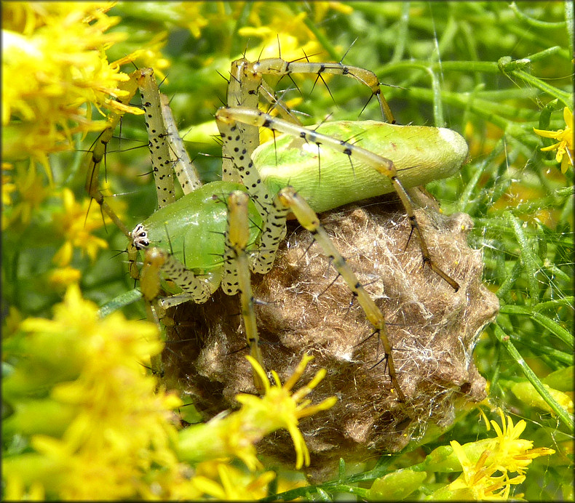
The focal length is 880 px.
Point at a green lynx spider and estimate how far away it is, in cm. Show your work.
Pixel: (263, 206)
Edges: (115, 221), (464, 145)
Size in the image = sqrt((464 - 115)^2 + (221 - 145)^2) = 357 px
Real size: about 2.1 cm
Distance from the camera = focal length * real size / size in the image = 880 * 2.1 / 357 = 5.2 cm
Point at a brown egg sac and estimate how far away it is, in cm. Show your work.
Pixel: (347, 330)
Edges: (172, 382), (493, 295)
Size in the image = sqrt((493 - 172)^2 + (382 - 295)^2) = 333 px
Real size: about 1.9 cm
Distance from the camera = focal length * real size / size in the image = 880 * 1.9 / 333 = 5.0 cm
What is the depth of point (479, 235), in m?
0.057
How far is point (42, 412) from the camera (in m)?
0.039
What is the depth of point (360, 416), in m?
0.050
